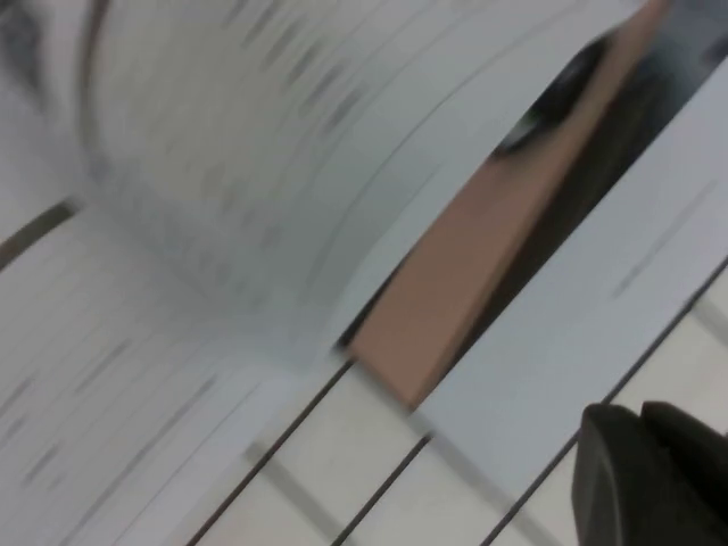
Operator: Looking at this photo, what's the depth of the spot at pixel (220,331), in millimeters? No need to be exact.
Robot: Along the camera's viewing axis, the spot at pixel (220,331) is 262 mm out.
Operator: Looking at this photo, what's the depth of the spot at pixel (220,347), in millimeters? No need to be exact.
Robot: Along the camera's viewing axis, the spot at pixel (220,347) is 262 mm out.
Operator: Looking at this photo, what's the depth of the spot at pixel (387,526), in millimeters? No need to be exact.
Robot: Along the camera's viewing axis, the spot at pixel (387,526) is 260 mm out.
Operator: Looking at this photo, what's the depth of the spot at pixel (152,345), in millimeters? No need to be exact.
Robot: Along the camera's viewing axis, the spot at pixel (152,345) is 258 mm out.
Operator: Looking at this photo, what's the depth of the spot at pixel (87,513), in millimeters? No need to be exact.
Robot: Along the camera's viewing axis, the spot at pixel (87,513) is 245 mm out.
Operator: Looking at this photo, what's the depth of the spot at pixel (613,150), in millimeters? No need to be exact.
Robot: Along the camera's viewing axis, the spot at pixel (613,150) is 269 mm out.
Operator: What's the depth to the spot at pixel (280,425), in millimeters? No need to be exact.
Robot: The camera's distance to the spot at pixel (280,425) comes out to 268 mm.
